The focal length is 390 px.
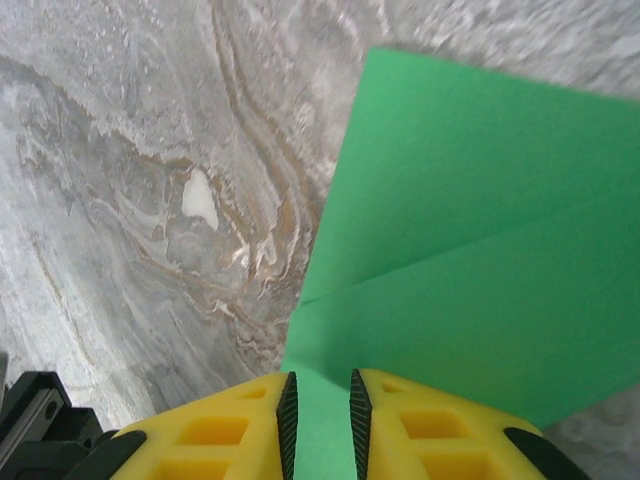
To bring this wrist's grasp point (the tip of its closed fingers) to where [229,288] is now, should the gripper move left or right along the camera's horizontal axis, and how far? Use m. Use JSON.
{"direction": "left", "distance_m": 0.031}

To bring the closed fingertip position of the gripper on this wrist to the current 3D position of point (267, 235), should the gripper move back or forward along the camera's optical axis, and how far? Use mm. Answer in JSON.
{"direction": "forward", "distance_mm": 17}

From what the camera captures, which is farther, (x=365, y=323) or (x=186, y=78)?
(x=186, y=78)

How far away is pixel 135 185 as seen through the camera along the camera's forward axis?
0.524 feet

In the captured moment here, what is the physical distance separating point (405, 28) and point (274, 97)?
39mm

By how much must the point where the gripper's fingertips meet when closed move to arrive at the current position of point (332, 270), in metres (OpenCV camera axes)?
(0.002, -0.028, 0.003)

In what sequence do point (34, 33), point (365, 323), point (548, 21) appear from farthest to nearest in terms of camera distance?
point (34, 33), point (365, 323), point (548, 21)

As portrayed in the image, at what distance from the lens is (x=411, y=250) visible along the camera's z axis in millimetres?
81

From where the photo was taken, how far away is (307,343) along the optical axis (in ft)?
0.345

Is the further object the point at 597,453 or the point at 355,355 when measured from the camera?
the point at 355,355

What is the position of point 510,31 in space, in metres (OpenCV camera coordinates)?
(0.031, -0.034, 0.064)

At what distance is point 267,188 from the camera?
0.353 feet

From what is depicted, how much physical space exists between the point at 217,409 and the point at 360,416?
30 mm

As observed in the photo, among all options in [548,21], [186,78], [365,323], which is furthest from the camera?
[186,78]

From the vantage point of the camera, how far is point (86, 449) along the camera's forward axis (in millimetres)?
116

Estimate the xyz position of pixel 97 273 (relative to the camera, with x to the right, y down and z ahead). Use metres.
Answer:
(-0.117, 0.017, 0.203)

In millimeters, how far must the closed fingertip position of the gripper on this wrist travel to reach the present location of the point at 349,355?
10

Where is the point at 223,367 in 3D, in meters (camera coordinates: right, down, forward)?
(-0.034, 0.044, 0.136)

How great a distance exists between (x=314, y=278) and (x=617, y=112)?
6.9cm

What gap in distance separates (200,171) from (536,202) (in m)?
0.100

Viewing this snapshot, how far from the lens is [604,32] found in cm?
5.6

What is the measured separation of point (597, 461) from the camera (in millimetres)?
65

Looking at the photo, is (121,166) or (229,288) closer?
(229,288)

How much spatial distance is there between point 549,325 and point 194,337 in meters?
0.120

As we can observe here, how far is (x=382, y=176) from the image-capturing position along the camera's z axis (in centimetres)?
8.3

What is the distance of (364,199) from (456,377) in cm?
4.1

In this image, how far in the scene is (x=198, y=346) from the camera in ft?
0.478
